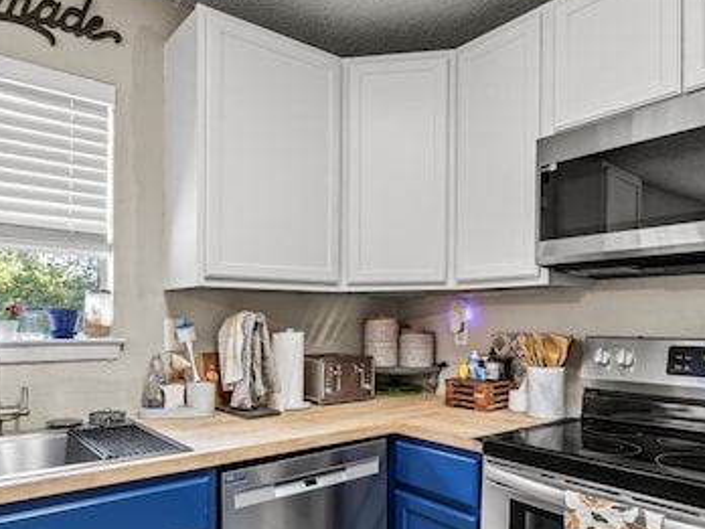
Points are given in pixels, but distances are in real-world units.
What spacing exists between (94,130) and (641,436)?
2.09 m

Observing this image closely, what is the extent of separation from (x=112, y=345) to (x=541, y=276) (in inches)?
60.6

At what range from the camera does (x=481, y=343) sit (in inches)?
102

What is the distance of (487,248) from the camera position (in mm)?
2244

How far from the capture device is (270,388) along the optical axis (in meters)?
2.20

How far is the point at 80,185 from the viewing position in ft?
6.80

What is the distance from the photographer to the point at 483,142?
2.30 m

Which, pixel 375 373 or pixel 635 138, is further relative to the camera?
pixel 375 373

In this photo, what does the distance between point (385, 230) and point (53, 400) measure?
1.40m

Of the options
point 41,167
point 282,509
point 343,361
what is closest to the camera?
point 282,509

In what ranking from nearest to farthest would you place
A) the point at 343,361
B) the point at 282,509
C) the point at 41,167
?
the point at 282,509 < the point at 41,167 < the point at 343,361

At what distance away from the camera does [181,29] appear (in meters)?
2.22

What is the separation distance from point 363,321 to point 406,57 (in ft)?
3.93

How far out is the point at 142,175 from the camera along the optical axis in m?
2.20

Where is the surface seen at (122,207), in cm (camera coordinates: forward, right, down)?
(214, -85, -20)

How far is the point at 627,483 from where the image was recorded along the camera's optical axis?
1.36 m

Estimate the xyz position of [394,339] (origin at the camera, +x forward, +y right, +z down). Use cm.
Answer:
(275, 19, 36)

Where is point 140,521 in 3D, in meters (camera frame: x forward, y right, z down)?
(1.39, -0.53, 0.65)

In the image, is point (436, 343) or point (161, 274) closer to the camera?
point (161, 274)

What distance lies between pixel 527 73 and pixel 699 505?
149cm

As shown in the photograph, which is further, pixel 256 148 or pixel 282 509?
pixel 256 148

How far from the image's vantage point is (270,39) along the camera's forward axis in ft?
7.34

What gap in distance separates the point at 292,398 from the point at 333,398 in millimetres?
183
